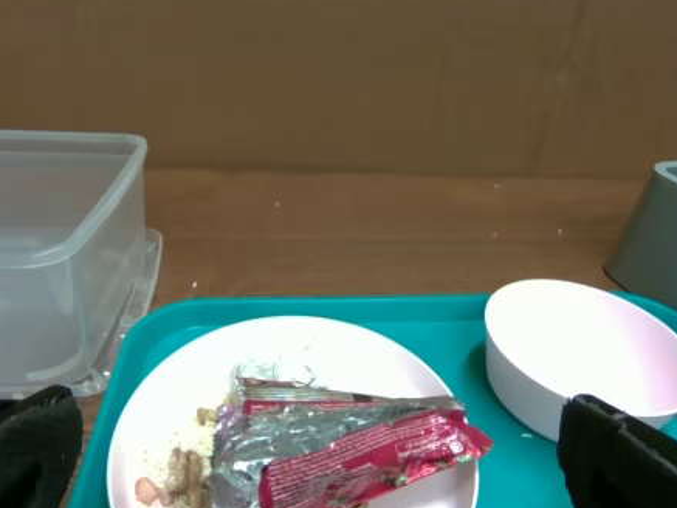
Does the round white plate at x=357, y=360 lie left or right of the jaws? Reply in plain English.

Compared with the jaws, the round white plate at x=357, y=360 is off to the right.

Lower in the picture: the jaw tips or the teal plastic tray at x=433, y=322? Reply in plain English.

The jaw tips are lower in the picture.

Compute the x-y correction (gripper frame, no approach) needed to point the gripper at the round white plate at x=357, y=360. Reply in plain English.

To line the gripper up with the round white plate at x=357, y=360 in its own frame, it should move 0.9in right and 5.6in down.

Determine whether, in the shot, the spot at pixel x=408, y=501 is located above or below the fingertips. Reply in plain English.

The spot at pixel x=408, y=501 appears below the fingertips in the shot.

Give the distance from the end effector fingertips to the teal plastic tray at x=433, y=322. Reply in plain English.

Measured at the fingertips, my distance to the teal plastic tray at x=433, y=322 is 11.6in.

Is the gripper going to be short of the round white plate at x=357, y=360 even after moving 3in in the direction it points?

yes

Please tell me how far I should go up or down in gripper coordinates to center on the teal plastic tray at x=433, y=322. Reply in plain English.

For the arm to point straight at the teal plastic tray at x=433, y=322, its up/down shift in gripper coordinates is 5.9in down.

